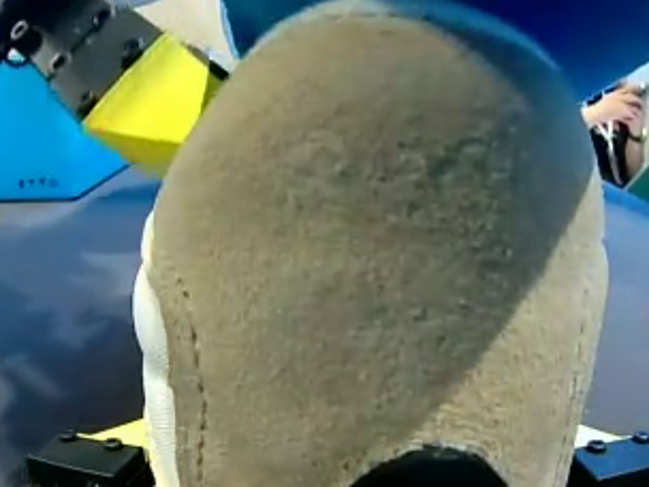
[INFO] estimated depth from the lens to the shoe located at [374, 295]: 5.6 cm.
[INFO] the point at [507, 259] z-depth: 5.6 cm.
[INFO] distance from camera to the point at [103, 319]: 20.4 cm.
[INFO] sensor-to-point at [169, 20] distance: 233.1 cm.
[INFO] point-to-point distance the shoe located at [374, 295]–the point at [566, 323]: 3.0 cm.
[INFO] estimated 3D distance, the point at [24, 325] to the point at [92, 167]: 26.4 cm.
